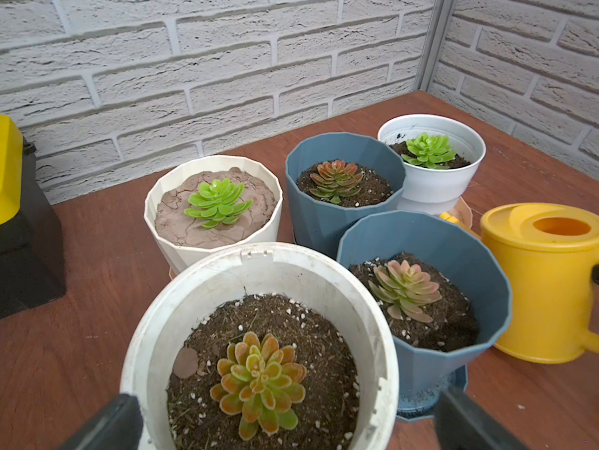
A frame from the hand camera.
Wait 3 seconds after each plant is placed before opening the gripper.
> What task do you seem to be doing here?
Tending potted succulents
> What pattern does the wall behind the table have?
The wall has a pale, rough brick pattern with lighter lines between the bricks.
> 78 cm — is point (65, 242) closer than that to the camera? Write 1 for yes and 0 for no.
1
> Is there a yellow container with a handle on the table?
Yes, there is
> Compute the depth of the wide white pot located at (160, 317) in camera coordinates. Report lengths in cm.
21 cm
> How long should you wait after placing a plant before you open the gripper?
I should wait 3 seconds before opening the gripper.
